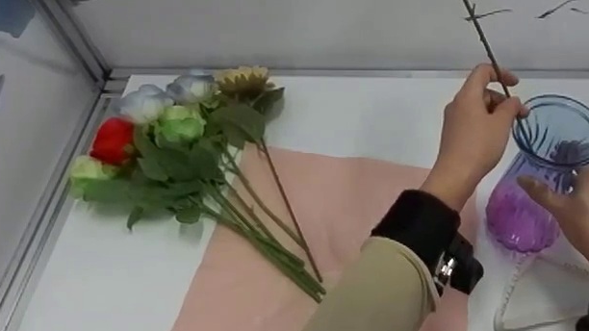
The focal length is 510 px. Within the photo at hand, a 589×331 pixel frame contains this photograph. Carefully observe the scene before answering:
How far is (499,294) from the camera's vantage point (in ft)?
2.066

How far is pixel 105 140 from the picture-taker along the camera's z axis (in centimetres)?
79.5

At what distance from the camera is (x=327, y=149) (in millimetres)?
799

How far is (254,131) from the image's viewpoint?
83.4 centimetres

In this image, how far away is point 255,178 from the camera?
2.638ft

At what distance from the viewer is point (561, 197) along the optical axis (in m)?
0.515

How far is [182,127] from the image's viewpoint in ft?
2.667

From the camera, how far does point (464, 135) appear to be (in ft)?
1.464

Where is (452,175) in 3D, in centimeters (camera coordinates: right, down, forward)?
(13.5, 0.9, 42.9)

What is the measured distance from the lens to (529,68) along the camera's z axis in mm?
899
